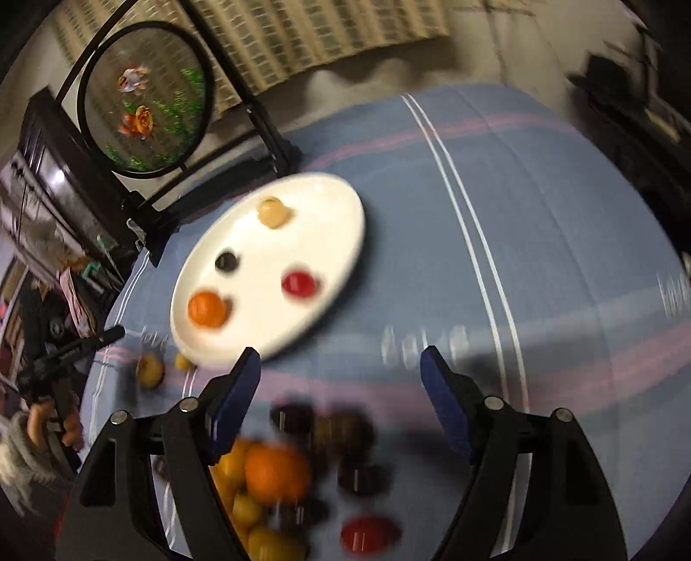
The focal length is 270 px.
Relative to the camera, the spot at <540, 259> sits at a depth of 16.6 centimeters.
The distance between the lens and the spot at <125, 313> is 39.6 centimeters.
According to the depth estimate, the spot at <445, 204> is 23.6 centimeters from the camera.
